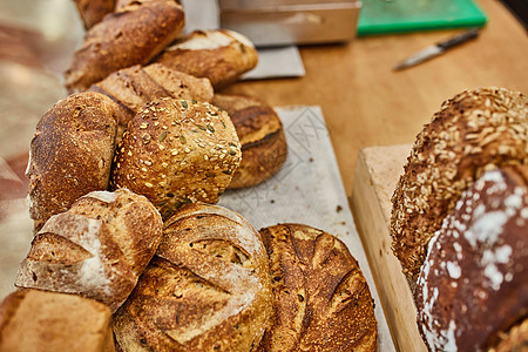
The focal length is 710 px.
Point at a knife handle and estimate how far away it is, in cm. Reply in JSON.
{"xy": [459, 39], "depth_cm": 148.2}
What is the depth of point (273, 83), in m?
1.42
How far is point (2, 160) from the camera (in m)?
1.09
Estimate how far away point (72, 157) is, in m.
0.97
